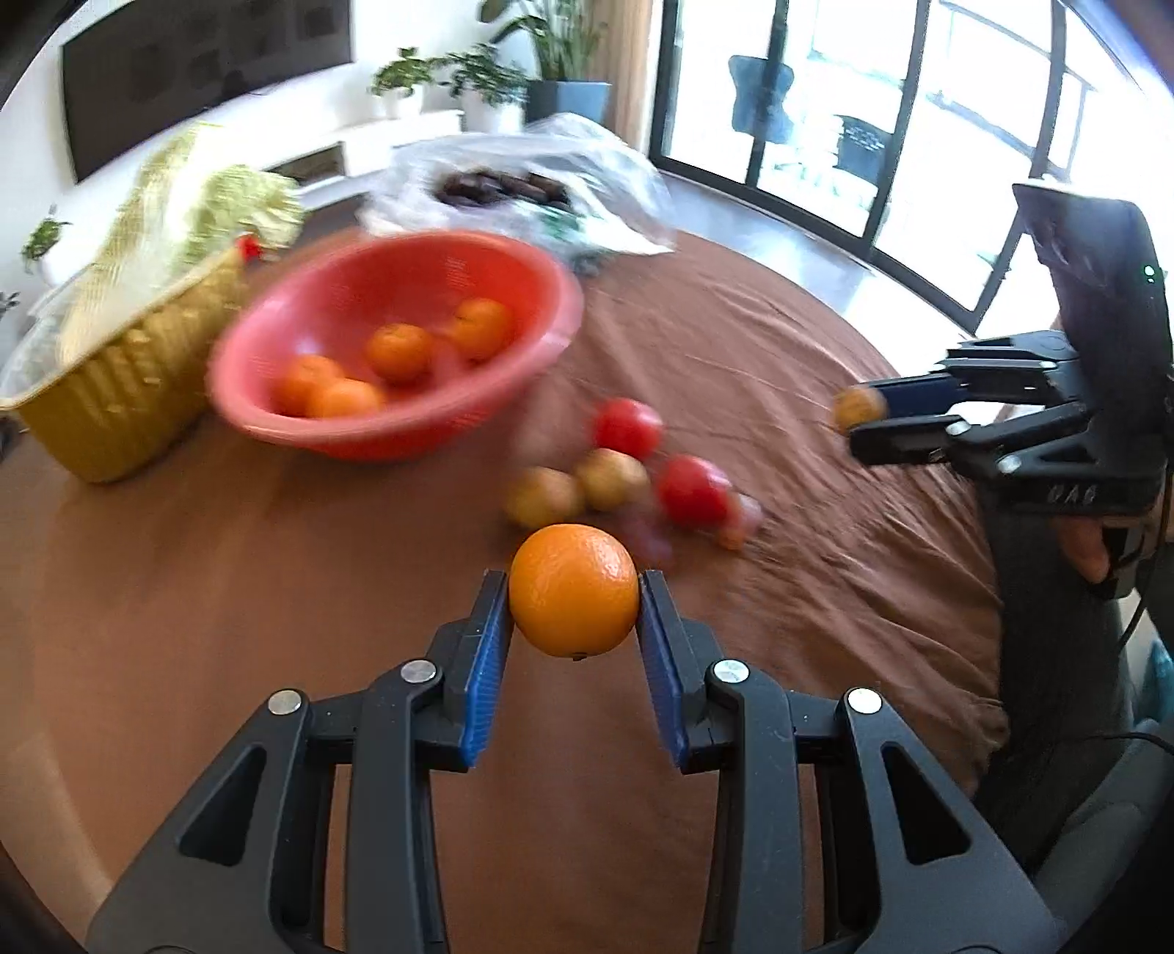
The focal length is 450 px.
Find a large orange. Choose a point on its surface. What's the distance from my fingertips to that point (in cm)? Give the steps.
Where the fingertips would meet: at (572, 588), depth ≈ 13.1 cm
Large orange: at (572, 577), depth ≈ 10.3 cm
Forward = object depth - fingertip depth = 10.3 - 13.1 = -2.8 cm
Right of the fingertips ≈ 0.0 cm
Down from the fingertips ≈ -1.0 cm
Distance = sqrt(forward^2 + right^2 + down^2) = sqrt((-2.8)^2 + 0.0^2 + (-1.0)^2) = 3.0 cm
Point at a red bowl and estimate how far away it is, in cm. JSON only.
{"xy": [336, 299], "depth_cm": 25.4}
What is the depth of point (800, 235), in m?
1.79
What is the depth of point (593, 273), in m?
0.34
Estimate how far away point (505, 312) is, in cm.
24.9
